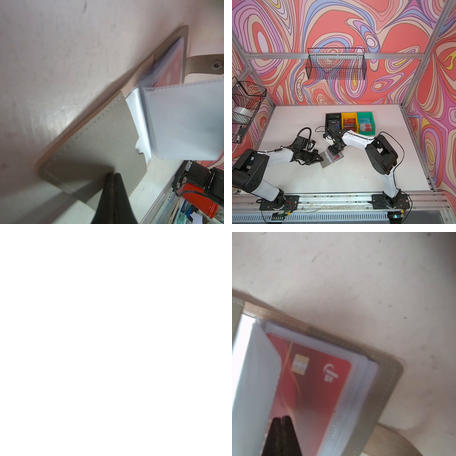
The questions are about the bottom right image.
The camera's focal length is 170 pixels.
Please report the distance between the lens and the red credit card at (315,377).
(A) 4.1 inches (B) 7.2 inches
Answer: (A) 4.1 inches
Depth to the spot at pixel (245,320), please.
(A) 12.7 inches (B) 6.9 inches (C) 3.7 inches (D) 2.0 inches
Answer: (C) 3.7 inches
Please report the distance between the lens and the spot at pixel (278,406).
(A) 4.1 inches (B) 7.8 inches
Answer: (A) 4.1 inches
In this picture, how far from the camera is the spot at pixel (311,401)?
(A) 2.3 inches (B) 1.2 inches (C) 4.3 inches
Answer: (C) 4.3 inches
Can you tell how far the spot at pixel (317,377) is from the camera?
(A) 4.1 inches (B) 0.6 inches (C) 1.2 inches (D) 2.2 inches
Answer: (A) 4.1 inches
